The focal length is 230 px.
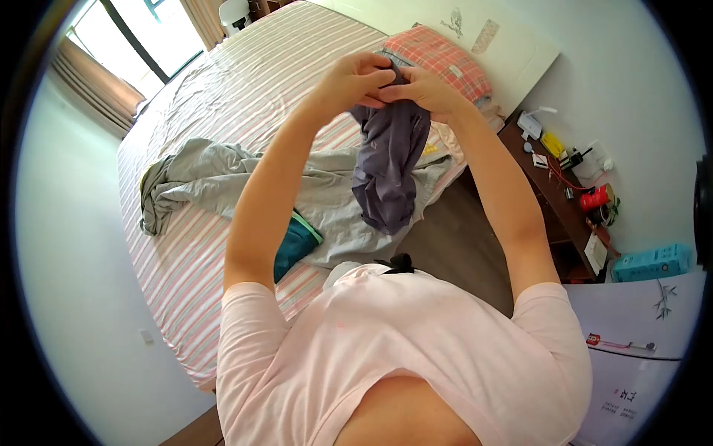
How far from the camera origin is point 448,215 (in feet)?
4.526

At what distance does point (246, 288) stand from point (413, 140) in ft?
1.064

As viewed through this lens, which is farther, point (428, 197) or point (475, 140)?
point (428, 197)

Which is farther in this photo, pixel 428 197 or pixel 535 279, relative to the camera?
pixel 428 197

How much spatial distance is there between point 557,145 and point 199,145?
5.962 ft

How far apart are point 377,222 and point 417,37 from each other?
0.909 m

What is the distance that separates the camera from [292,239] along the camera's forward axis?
0.787 m

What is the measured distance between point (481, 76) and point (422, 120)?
2.819 feet

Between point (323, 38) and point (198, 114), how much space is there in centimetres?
91.9

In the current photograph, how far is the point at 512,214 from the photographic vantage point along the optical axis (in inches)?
10.45

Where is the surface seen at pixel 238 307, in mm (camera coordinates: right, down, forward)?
(-134, 100, 203)

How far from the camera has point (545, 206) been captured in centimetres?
89.3

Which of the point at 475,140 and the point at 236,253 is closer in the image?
the point at 236,253

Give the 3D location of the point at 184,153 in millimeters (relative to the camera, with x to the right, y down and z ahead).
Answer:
(-871, -293, 828)

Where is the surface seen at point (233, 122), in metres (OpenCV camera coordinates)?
(-0.693, -0.482, 1.001)

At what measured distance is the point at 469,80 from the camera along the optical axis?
2.637ft

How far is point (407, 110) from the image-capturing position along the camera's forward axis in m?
0.292

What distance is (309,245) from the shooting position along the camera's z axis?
82.2cm

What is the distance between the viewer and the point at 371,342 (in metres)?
0.213

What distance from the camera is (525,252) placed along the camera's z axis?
247 millimetres

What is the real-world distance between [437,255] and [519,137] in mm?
839
